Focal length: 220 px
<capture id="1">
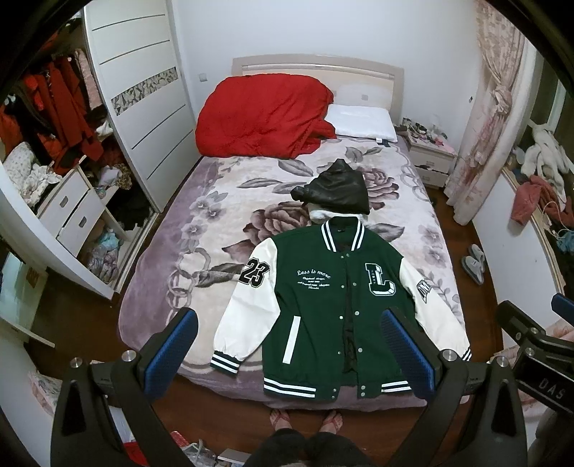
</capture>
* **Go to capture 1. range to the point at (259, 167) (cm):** 118.1
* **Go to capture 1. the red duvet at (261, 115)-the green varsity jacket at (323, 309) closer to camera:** green varsity jacket
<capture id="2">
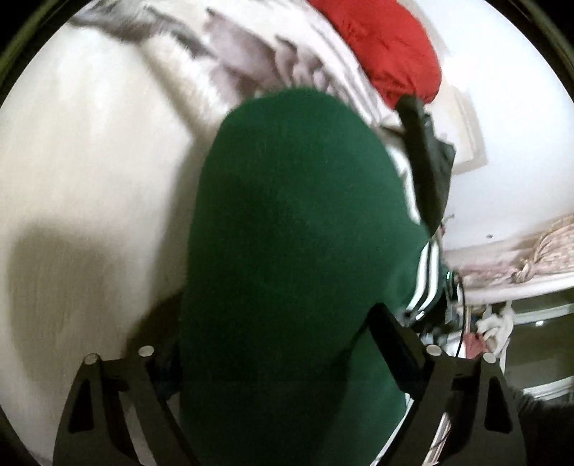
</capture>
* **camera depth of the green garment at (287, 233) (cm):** 8.4
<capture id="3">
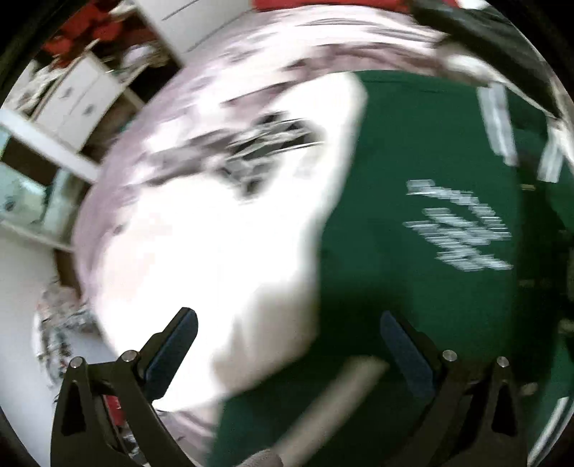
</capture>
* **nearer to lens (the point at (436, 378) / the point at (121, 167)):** point at (436, 378)
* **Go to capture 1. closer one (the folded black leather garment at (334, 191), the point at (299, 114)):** folded black leather garment at (334, 191)
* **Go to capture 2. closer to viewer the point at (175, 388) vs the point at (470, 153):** point at (175, 388)
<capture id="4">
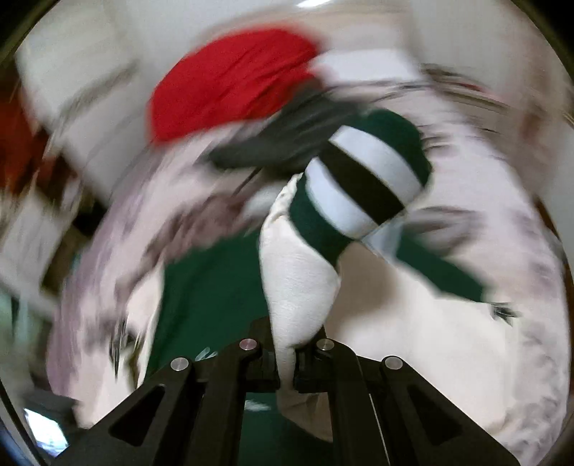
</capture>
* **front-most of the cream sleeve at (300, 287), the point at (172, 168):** cream sleeve at (300, 287)
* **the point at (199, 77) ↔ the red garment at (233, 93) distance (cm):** 23.0
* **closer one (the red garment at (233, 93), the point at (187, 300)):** point at (187, 300)
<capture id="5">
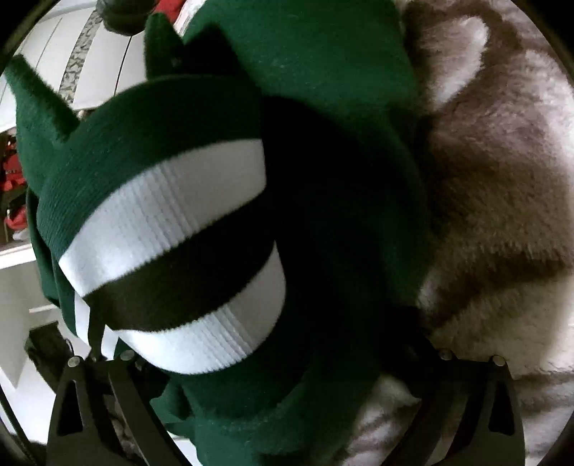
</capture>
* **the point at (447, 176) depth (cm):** 7.7
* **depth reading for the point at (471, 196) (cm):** 7.0
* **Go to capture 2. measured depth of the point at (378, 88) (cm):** 66.5
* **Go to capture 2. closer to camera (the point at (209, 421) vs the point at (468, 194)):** point at (209, 421)
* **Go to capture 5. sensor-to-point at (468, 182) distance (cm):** 7.0
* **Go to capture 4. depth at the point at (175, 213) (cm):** 44.8
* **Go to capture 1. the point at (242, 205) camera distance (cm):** 102.0
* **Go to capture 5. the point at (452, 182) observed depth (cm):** 7.6
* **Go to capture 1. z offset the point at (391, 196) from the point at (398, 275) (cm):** 29.9
